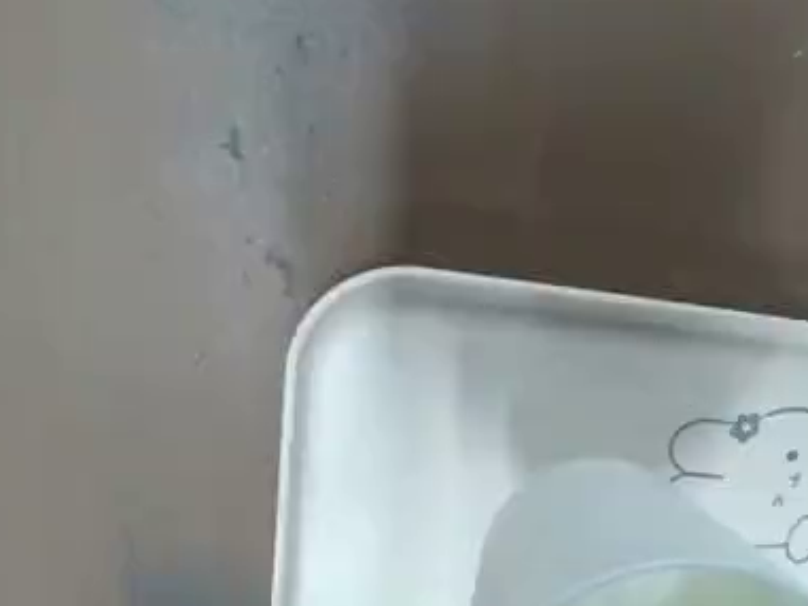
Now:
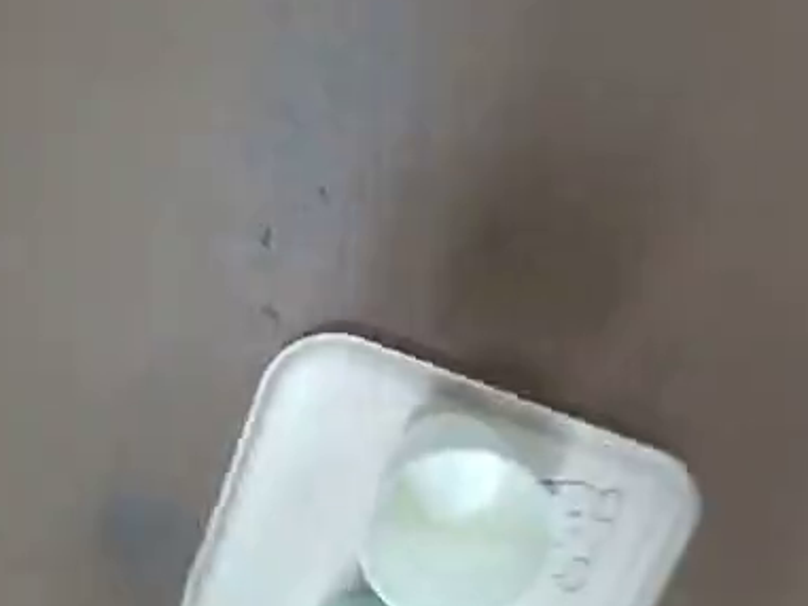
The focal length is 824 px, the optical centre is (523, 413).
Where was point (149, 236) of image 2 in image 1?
[59, 184]
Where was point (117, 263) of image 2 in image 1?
[28, 239]
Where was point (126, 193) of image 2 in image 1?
[2, 125]
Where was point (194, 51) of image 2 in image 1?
out of view
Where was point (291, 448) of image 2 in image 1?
[357, 450]
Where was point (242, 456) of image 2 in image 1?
[291, 478]
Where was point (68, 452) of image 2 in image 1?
[56, 524]
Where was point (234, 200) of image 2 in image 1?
[165, 92]
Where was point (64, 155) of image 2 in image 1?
out of view
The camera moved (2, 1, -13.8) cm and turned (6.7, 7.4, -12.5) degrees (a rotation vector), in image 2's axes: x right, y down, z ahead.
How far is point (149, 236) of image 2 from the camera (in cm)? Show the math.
Match in image 1: (59, 184)
Lens distortion: small
Without the rotation = (59, 184) rotated by (-6.7, -7.4, 12.5) degrees = (-18, 160)
Shift in x = -18 - 149 = -167 px
Pixels from centre = -18 - 523 = -541 px
Depth = (focal length * move right - pixels from centre * move ahead) / shift = (824 * 2 - (-541) * (-13.8)) / (-167) = (1648 - 7465.8) / (-167) = -5817.8 / (-167) = 34.8 cm
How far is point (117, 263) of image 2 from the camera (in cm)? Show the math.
Match in image 1: (28, 239)
Lens distortion: small
Without the rotation = (28, 239) rotated by (-6.7, -7.4, 12.5) degrees = (-69, 206)
Shift in x = -69 - 117 = -186 px
Pixels from centre = -69 - 523 = -592 px
Depth = (focal length * move right - pixels from centre * move ahead) / shift = (824 * 2 - (-592) * (-13.8)) / (-186) = (1648 - 8169.6) / (-186) = -6521.6 / (-186) = 35.1 cm
